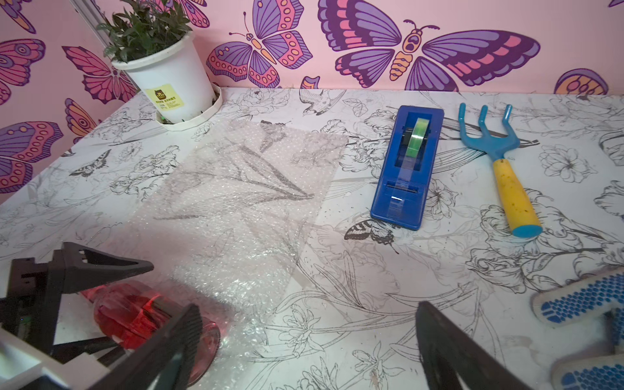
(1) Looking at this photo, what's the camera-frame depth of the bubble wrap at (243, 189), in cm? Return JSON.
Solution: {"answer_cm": 36.8}
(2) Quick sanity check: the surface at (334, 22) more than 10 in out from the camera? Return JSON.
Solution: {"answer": true}
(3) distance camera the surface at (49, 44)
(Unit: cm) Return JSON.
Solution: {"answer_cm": 53.7}
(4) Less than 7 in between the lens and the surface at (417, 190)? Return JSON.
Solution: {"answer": false}
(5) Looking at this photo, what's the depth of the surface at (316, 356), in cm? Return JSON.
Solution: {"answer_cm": 22.0}
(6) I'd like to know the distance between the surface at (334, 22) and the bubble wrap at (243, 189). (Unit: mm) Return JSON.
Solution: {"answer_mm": 353}
